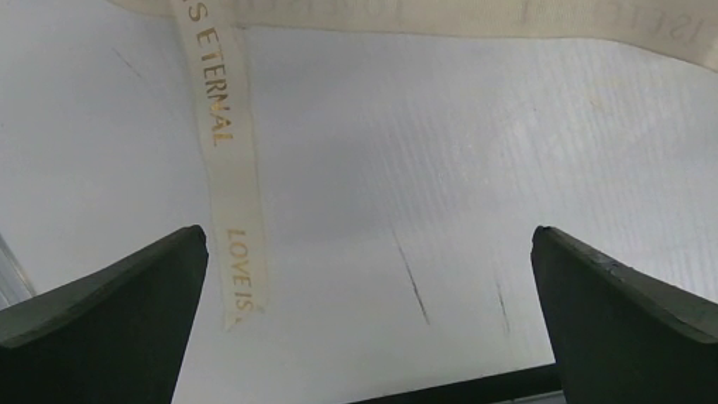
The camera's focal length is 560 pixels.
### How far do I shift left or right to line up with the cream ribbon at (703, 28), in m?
right: 0.137 metres

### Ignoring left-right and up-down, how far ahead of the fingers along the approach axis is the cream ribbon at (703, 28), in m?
0.108 metres

